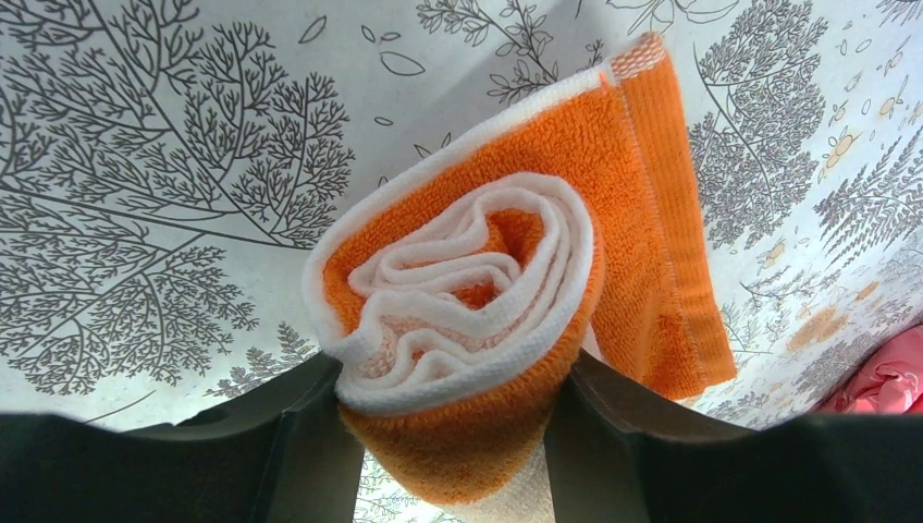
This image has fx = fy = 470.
gap fingertips the orange towel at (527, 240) (inches) = 1.8
